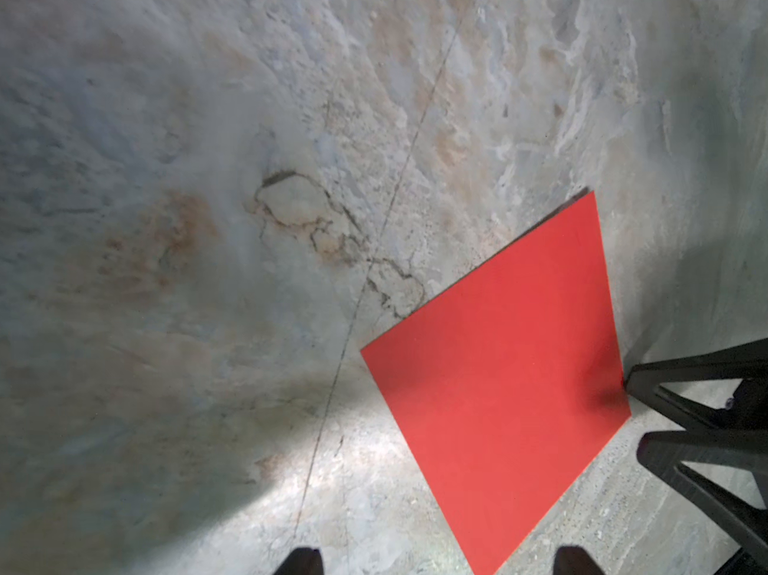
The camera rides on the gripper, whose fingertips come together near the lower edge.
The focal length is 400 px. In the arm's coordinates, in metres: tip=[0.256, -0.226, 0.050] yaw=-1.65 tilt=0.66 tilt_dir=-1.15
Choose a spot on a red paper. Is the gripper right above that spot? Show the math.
Red paper: at (498, 371)
Spot straight below the gripper: (360, 482)
Gap right in the picture ≈ 0.059 m
Gap up in the picture ≈ 0.029 m
Picture right, in the arm's axes = (cos(yaw), sin(yaw)) = (cos(-1.65), sin(-1.65)) = (-0.079, -0.997)
Picture up, in the arm's axes = (-sin(yaw), cos(yaw)) = (0.997, -0.079)
Move = gap right · picture right + gap up · picture up = 0.059 · (-0.079, -0.997) + 0.029 · (0.997, -0.079) = (0.024, -0.061) m
New position = tip + move = (0.256, -0.226) + (0.024, -0.061) = (0.280, -0.287) m
Distance to move = √(0.024² + (-0.061)²) = 0.066 m
Lined up (within 0.02 m)? 0.066 ≥ 0.02, so no
